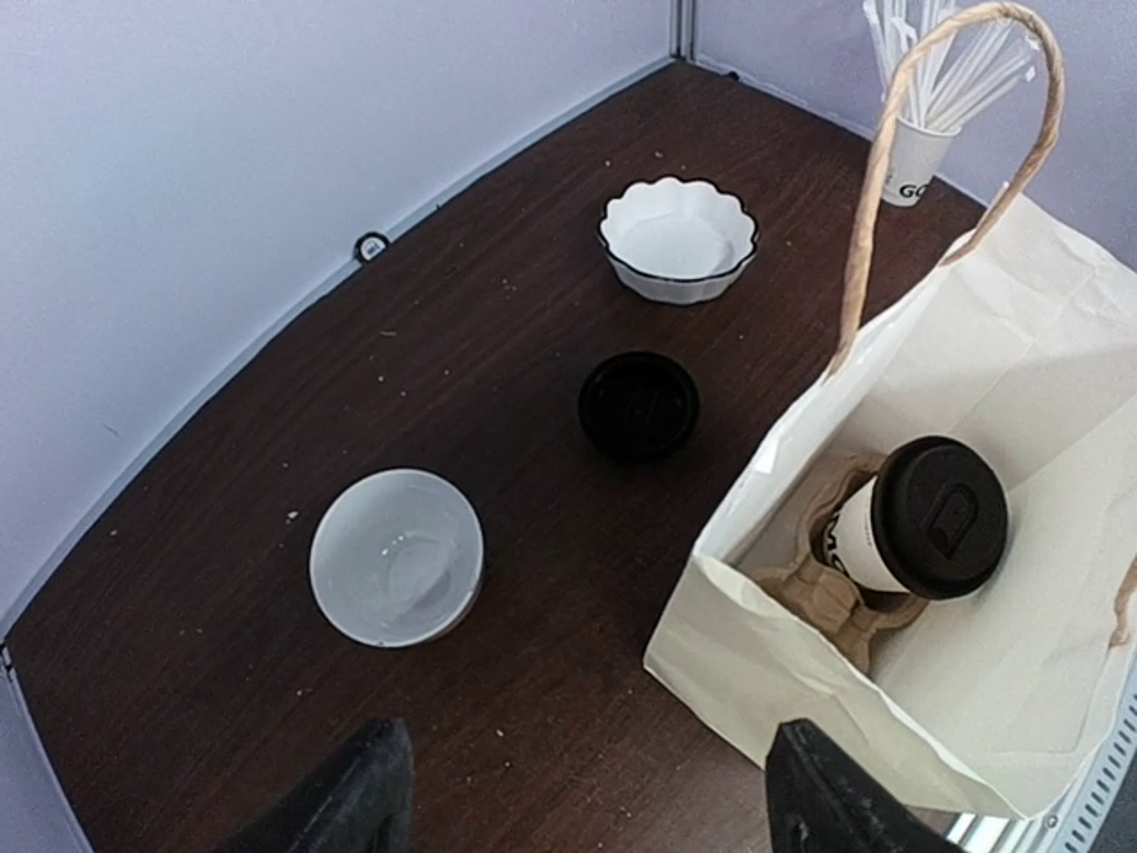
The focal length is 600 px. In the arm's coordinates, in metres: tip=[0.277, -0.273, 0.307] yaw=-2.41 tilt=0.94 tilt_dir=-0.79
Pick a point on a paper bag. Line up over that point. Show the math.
Paper bag: at (1040, 320)
Where the gripper would land: (621, 754)
Gap right in the image ≈ 0.203 m
Gap up in the image ≈ 0.157 m
Image right, in the arm's axes = (cos(yaw), sin(yaw)) = (cos(-2.41), sin(-2.41)) = (-0.744, -0.668)
Image up, in the arm's axes = (-sin(yaw), cos(yaw)) = (0.668, -0.744)
Move = gap right × image right + gap up × image up = 0.203 × (-0.744, -0.668) + 0.157 × (0.668, -0.744) = (-0.046, -0.252) m
Goal = tip + move = (0.277, -0.273) + (-0.046, -0.252) = (0.231, -0.525) m
Length of the move = √((-0.046)² + (-0.252)²) = 0.256 m
Lined up already (within 0.02 m)? 0.256 ≥ 0.02, so no
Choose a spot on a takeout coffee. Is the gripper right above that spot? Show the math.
Takeout coffee: at (898, 532)
Where the gripper would land: (621, 754)
Gap right in the image ≈ 0.144 m
Gap up in the image ≈ 0.096 m
Image right, in the arm's axes = (cos(yaw), sin(yaw)) = (cos(-2.41), sin(-2.41)) = (-0.744, -0.668)
Image up, in the arm's axes = (-sin(yaw), cos(yaw)) = (0.668, -0.744)
Move = gap right × image right + gap up × image up = 0.144 × (-0.744, -0.668) + 0.096 × (0.668, -0.744) = (-0.043, -0.168) m
Goal = tip + move = (0.277, -0.273) + (-0.043, -0.168) = (0.234, -0.441) m
Length of the move = √((-0.043)² + (-0.168)²) = 0.173 m
Lined up (within 0.02 m)? 0.173 ≥ 0.02, so no
